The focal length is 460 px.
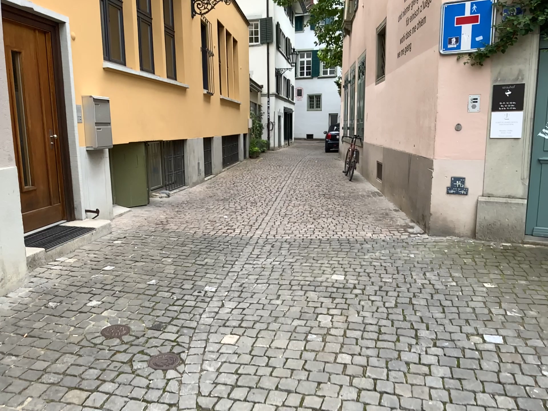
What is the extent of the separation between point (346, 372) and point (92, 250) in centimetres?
324

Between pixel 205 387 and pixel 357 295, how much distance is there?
1.64 metres

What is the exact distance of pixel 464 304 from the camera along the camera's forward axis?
3438 millimetres

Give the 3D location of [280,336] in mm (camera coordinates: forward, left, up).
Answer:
(3039, -73, -869)

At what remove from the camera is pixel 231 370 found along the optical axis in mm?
2639

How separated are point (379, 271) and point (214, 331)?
1.81m

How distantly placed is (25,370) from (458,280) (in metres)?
3.31

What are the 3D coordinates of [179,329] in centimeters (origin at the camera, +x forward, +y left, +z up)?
(315, 62, -86)

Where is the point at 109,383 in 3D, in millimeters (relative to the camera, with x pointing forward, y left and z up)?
(2490, 875, -969)

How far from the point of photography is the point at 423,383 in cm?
247

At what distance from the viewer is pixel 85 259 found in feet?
14.8

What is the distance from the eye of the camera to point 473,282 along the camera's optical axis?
3867mm

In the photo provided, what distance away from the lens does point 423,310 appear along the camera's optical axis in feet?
11.0

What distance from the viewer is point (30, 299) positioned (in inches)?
138

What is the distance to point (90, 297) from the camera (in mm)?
3615

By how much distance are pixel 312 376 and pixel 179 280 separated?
1893mm

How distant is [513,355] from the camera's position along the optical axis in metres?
2.72
